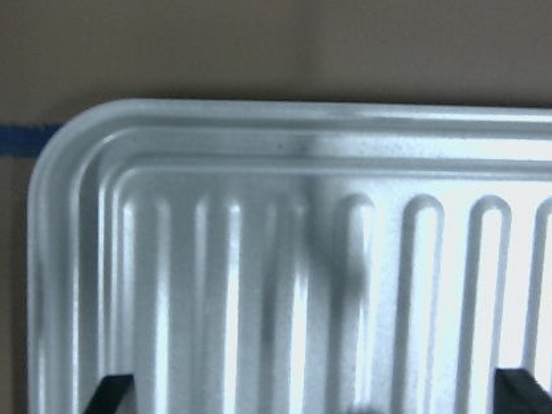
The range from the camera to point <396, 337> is 0.191 m.
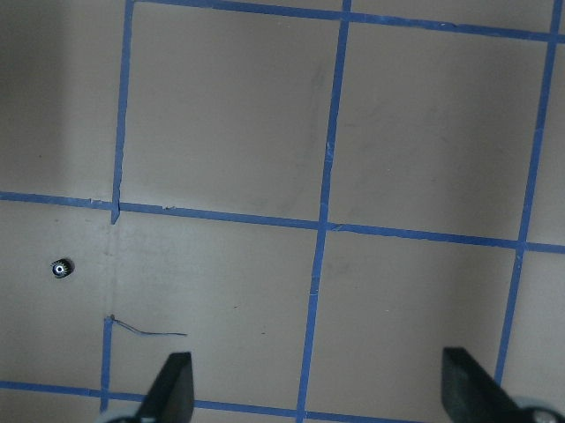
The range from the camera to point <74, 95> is 0.472 m.
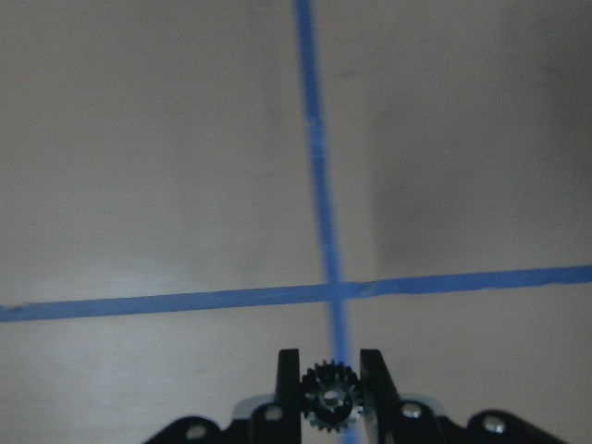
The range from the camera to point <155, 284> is 0.248 m.
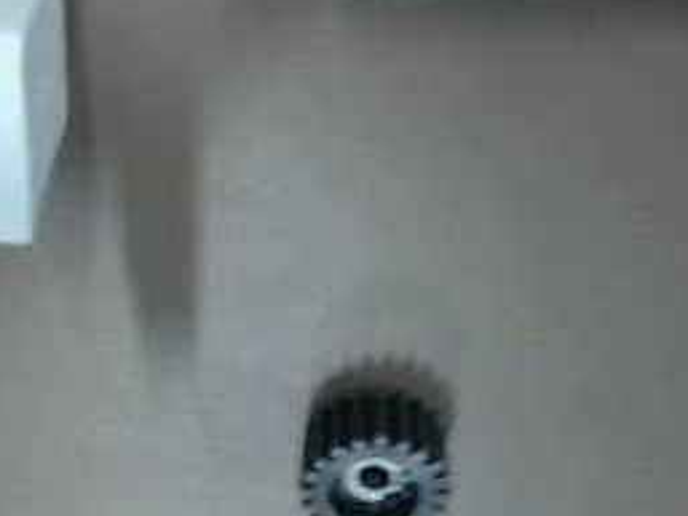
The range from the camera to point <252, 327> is 0.172 m.
